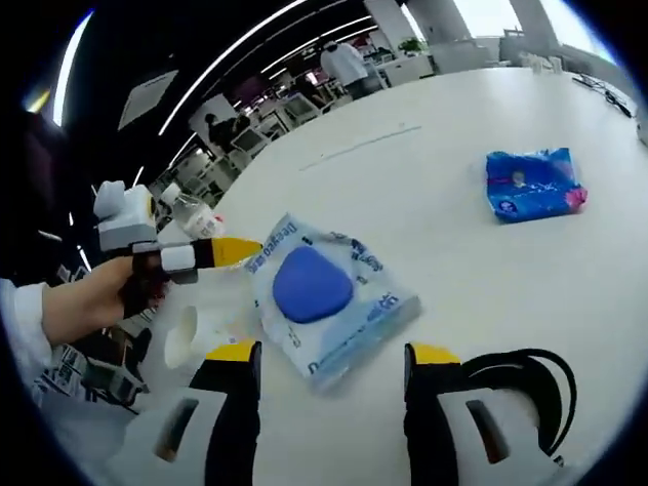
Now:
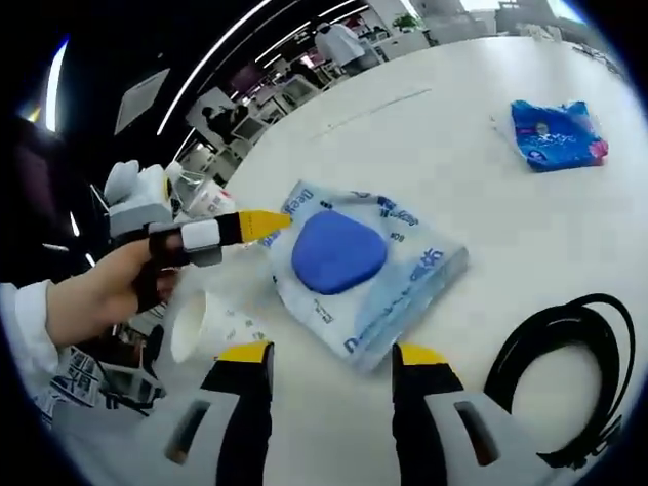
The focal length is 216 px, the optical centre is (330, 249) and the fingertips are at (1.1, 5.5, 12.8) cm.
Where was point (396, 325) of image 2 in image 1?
[350, 356]
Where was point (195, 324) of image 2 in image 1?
[187, 337]
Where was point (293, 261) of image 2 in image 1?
[274, 290]
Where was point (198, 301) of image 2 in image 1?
[189, 316]
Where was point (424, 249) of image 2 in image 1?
[383, 293]
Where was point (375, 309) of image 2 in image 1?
[336, 340]
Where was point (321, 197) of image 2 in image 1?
[303, 233]
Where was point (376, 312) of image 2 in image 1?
[336, 343]
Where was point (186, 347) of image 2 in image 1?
[178, 356]
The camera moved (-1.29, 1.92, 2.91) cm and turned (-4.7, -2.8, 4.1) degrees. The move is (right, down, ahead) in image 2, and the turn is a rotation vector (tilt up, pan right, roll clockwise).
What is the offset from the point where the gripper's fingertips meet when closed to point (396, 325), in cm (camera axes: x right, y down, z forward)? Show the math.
Match in image 1: (350, 356)
Lens distortion: too large to triangulate
Estimated depth ~ 11.9 cm
Right of the camera ~ 3.9 cm
Down from the camera ~ 4.5 cm
From the fingertips = (right, down, depth) - fingertips = (3.9, 4.5, 11.9) - (1.1, 5.5, 12.8) = (2.8, -1.0, -0.9) cm
If I closed now, would that point be between the fingertips? maybe
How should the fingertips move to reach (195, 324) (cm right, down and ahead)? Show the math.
Match in image 1: (187, 337)
Lens distortion: too large to triangulate
Estimated depth ~ 15.5 cm
Right of the camera ~ -11.9 cm
Down from the camera ~ 6.6 cm
From the fingertips = (right, down, depth) - fingertips = (-11.9, 6.6, 15.5) - (1.1, 5.5, 12.8) = (-13.0, 1.1, 2.7) cm
If I closed now, would that point be between the fingertips? no
